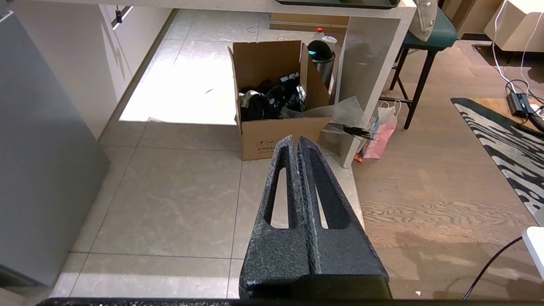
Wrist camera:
**How far back from the lens is point (520, 90)? Answer in a sentence.**
The estimated depth of point (520, 90) from the camera is 6.5 feet.

**Compute the norm of the vector from point (217, 138) to point (141, 36). Answer in a sentence.**
The Euclidean distance from point (217, 138) to point (141, 36) measures 3.1 feet.

**Compare the depth of point (341, 20) and point (141, 36). Which is farther? Answer in a sentence.**
For point (341, 20) versus point (141, 36), the deeper object is point (341, 20).

**what depth is point (217, 138) at
Answer in a sentence.**
The camera sees point (217, 138) at a depth of 5.1 feet.

**Is point (215, 128) nearer the camera than point (464, 49), or is it the reverse? Answer in a sentence.**
Checking point (215, 128) against point (464, 49), the one with less depth is point (215, 128).

